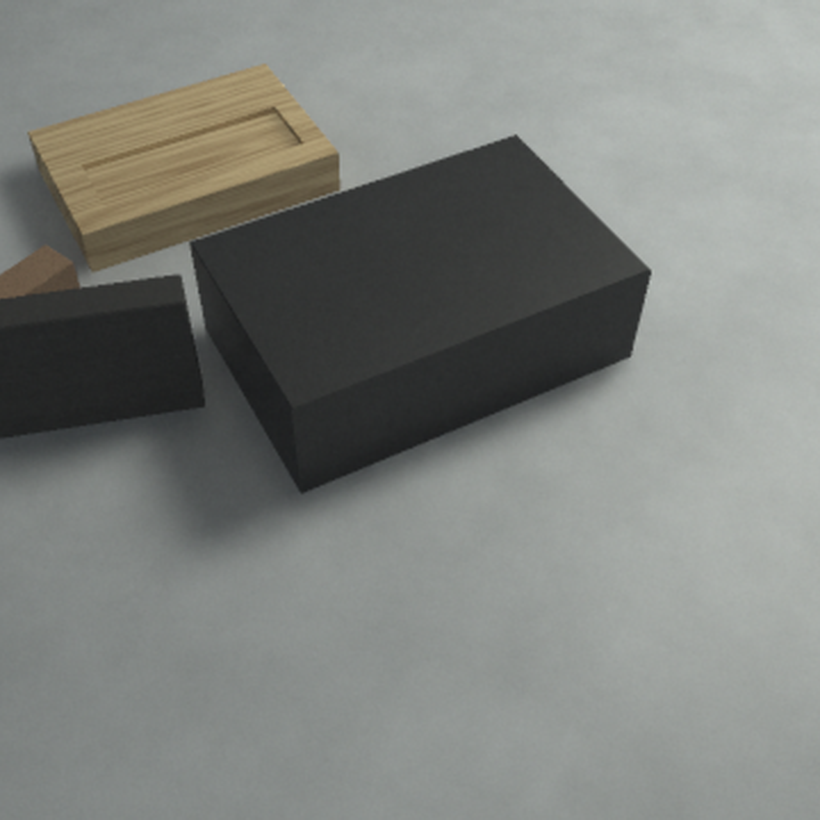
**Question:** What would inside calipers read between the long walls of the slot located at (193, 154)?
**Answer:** 3.9 centimetres

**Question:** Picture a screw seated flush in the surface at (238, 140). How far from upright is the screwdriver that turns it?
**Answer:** 0°

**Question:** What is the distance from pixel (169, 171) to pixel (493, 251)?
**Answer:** 19.7 centimetres

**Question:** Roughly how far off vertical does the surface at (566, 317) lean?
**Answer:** 1°

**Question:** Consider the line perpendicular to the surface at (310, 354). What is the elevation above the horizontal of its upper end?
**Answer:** 90°

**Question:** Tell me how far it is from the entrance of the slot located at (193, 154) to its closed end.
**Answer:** 0.4 centimetres

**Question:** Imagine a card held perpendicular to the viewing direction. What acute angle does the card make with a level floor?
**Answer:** 40°

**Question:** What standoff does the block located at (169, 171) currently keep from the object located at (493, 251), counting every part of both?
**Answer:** 6.6 centimetres

